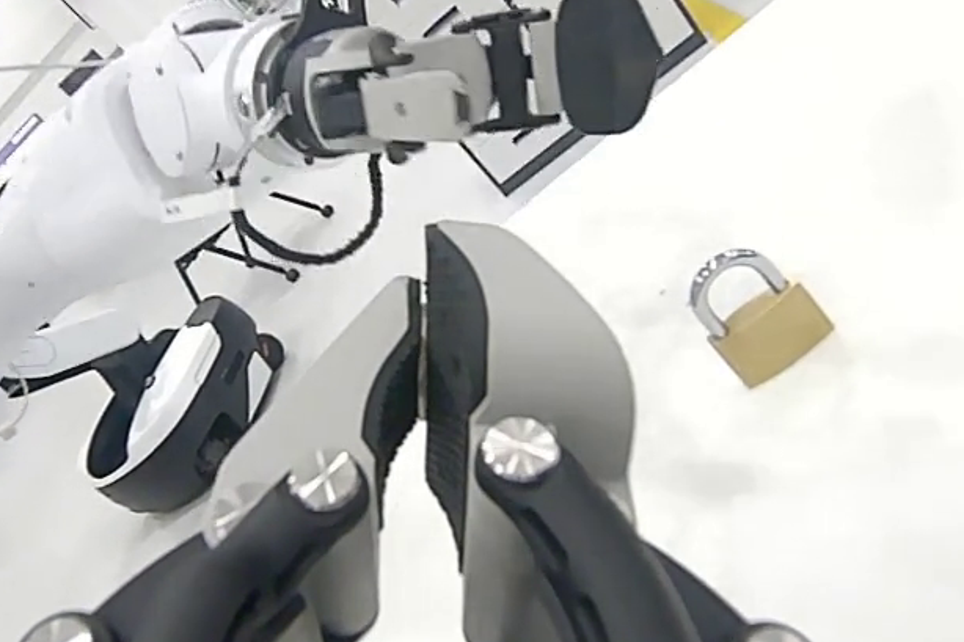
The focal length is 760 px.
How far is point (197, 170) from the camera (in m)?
0.402
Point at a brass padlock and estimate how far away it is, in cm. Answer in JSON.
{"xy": [781, 325], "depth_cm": 31.3}
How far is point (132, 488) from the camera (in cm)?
226.2
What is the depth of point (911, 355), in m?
0.279
